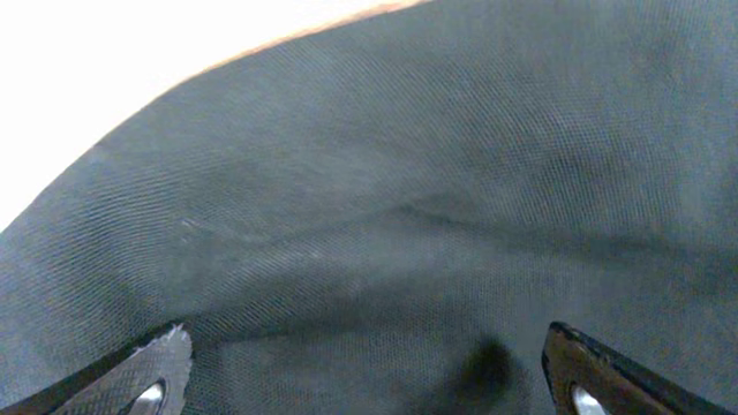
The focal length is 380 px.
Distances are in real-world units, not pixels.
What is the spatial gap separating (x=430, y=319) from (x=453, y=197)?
0.120ft

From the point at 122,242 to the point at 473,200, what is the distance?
0.328 feet

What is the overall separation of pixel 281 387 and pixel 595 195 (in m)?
0.109

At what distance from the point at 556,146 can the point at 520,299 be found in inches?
1.88

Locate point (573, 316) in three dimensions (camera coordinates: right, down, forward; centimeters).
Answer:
(6.3, 3.3, 11.4)

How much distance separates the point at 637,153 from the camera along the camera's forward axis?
118 mm

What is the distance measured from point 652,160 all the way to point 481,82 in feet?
0.200

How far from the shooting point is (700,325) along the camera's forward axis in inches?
4.63

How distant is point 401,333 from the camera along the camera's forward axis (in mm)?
108

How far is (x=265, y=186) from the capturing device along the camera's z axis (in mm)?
106

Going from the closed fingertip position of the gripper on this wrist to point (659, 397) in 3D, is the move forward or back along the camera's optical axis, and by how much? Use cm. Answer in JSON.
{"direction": "back", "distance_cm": 3.6}

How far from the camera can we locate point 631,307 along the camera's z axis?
0.116 meters

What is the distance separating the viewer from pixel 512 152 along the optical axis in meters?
0.113

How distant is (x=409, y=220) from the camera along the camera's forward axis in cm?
11.2

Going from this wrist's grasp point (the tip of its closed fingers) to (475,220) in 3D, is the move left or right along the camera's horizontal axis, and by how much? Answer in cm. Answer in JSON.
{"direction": "right", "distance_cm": 3.3}

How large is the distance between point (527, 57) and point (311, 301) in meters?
0.099

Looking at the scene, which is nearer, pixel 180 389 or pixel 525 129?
pixel 180 389

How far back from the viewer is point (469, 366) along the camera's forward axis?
10.9 cm

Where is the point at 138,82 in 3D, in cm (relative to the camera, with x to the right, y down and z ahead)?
(-6.7, -3.7, 10.8)

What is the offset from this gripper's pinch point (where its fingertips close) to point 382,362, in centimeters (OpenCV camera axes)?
(0.5, 1.0, 1.2)

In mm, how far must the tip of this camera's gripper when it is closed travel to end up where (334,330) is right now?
14

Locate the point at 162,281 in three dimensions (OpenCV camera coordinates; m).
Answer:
(-0.057, 0.020, 0.103)

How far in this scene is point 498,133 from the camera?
0.371 ft
